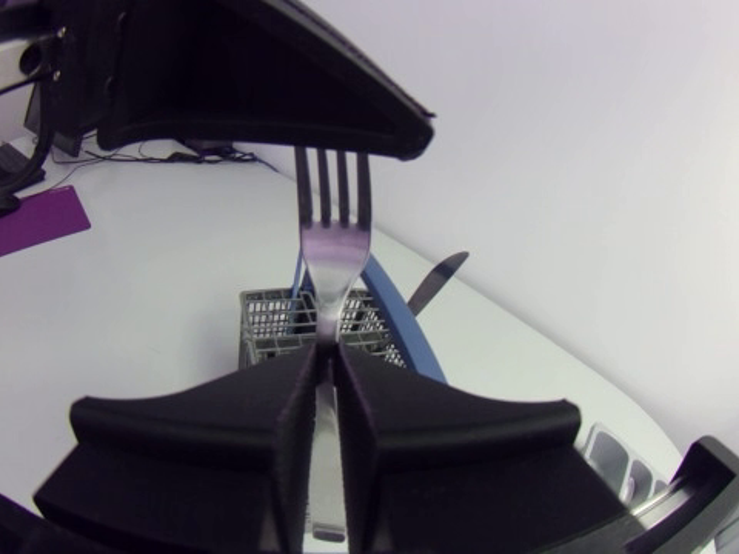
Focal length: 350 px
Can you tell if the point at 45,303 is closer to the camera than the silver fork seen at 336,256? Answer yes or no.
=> no
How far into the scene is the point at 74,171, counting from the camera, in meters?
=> The point at 74,171 sits about 0.655 meters away.
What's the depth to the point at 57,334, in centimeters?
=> Roughly 31.4 centimeters.
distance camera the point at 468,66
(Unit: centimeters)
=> Roughly 57.3 centimeters from the viewpoint.
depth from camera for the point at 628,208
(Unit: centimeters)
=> Roughly 49.0 centimeters.
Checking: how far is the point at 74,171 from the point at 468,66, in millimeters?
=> approx 994 millimeters
